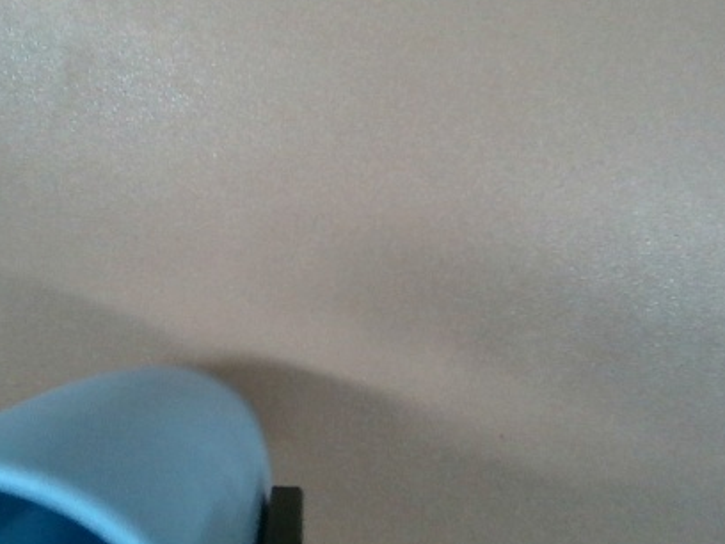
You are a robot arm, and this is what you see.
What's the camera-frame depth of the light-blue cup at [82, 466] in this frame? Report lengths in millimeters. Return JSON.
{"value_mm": 104}
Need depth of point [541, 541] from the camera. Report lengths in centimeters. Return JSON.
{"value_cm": 22.9}
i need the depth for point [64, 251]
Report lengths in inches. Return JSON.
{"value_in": 8.4}
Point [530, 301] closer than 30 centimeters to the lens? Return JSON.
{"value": true}
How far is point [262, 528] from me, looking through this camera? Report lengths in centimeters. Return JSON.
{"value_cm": 15.0}
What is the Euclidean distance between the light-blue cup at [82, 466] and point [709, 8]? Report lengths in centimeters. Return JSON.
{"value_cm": 20.7}
